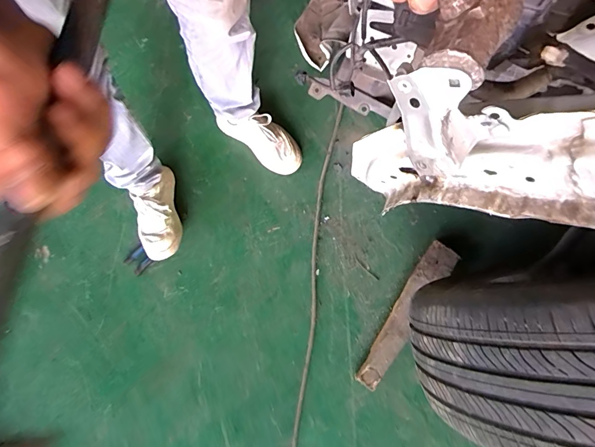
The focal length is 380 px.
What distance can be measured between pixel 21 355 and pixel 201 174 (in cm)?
57.6

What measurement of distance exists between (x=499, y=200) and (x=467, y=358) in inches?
9.47

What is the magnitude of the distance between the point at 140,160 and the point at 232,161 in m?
0.253

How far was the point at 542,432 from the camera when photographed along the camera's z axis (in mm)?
397

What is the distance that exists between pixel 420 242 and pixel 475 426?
0.532 m

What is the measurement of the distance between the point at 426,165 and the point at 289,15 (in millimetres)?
1047

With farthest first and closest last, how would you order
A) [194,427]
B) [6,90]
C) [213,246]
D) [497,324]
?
[213,246] > [194,427] > [497,324] > [6,90]

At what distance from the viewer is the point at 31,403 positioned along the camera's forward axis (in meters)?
0.807

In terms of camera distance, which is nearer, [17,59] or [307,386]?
[17,59]

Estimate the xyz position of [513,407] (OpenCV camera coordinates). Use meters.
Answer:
(0.241, 0.206, 0.421)

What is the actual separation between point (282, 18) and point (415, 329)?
3.287ft

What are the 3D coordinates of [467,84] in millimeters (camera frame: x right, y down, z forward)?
(116, -94, 255)

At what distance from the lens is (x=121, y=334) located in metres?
0.924

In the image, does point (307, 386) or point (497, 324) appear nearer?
point (497, 324)

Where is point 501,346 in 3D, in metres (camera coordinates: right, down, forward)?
(0.234, 0.141, 0.432)

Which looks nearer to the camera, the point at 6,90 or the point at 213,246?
the point at 6,90

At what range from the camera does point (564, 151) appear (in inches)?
10.30

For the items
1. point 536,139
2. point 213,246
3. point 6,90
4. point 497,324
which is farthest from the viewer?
point 213,246

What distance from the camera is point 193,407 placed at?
2.845 feet

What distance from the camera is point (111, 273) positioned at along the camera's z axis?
955mm

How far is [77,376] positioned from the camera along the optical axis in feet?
2.893

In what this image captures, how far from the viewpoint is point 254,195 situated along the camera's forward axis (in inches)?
39.19

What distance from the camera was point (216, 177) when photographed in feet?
3.341
